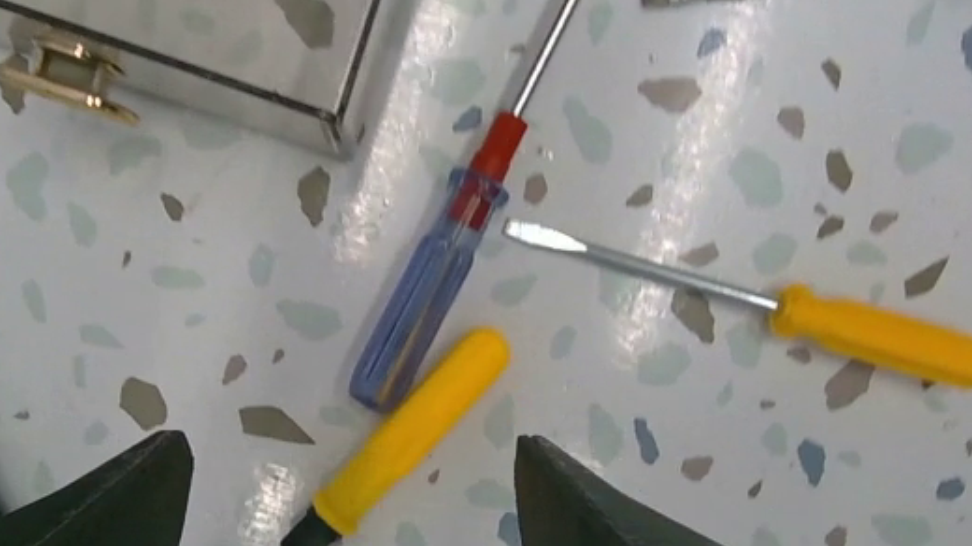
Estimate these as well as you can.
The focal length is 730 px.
If you flipped this picture across its horizontal axis, on which side of the stubby yellow screwdriver at pixel (408, 429) would the orange-handled screwdriver at pixel (875, 335) be: left or right? right
If I'm looking into the lens and want the orange-handled screwdriver at pixel (875, 335) moved next to the blue-and-red screwdriver at pixel (427, 298), do I move it to my left or right? right
